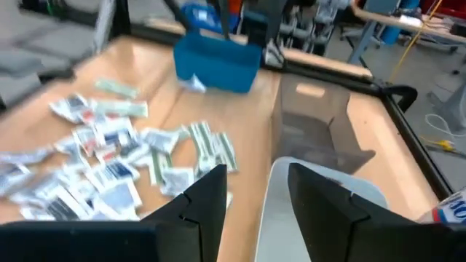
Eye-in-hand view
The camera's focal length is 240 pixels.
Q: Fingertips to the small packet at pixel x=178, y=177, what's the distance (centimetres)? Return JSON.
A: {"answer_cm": 24.4}
